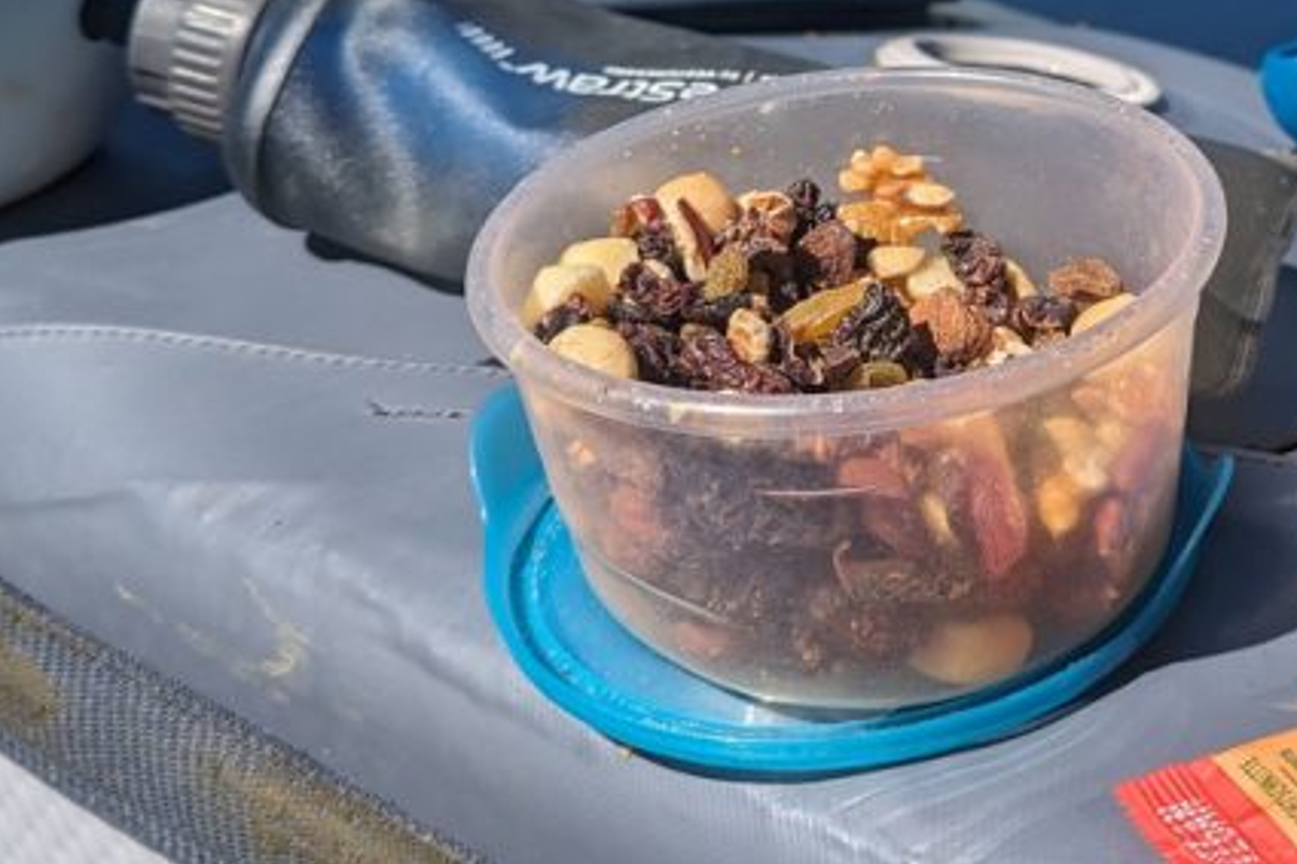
1. The plastic food container at (895, 468) — how wide is it in reality, in mm?
101
2. What distance separates the black water bottle at (401, 87) from the camera, in mm?
514
